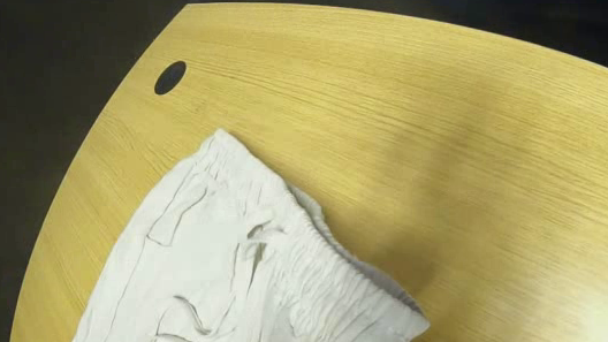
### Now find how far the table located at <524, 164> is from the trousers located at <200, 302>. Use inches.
10.4 in

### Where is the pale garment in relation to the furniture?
The pale garment is lying on the table.

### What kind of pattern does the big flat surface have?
wood grain

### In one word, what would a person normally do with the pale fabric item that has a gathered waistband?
wear

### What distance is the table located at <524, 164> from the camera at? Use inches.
8.4 in

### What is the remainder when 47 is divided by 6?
5

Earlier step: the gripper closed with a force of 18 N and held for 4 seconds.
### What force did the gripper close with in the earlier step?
18 N

